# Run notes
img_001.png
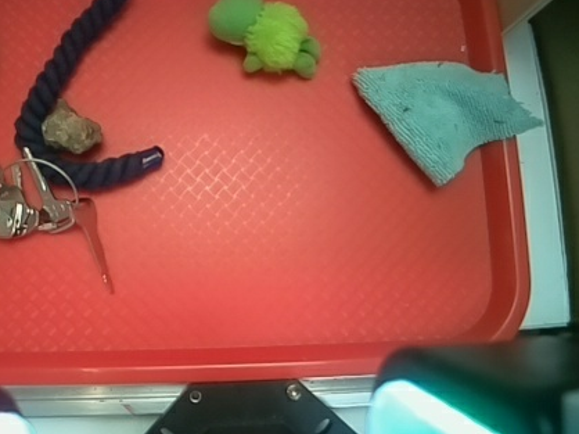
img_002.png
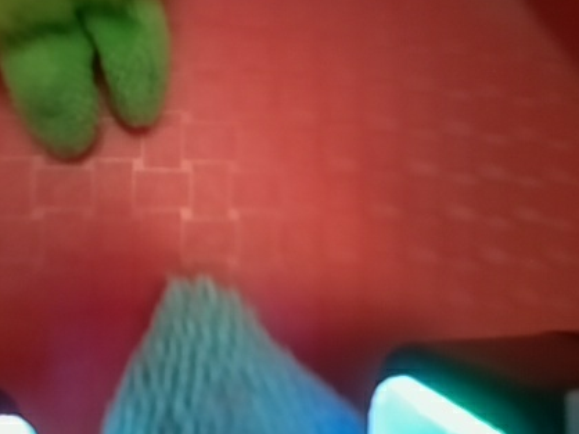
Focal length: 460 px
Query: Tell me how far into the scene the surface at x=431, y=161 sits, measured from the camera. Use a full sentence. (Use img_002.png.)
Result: The surface at x=431, y=161 is at a depth of 10.7 centimeters.
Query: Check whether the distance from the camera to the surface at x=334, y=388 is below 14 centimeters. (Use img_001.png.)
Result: no
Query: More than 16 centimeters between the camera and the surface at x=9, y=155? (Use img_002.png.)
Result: no
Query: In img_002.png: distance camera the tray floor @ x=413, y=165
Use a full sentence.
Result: The tray floor @ x=413, y=165 is at a depth of 10.5 centimeters.
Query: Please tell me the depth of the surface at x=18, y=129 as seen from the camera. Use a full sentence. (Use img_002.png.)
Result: The camera sees the surface at x=18, y=129 at a depth of 7.8 centimeters.
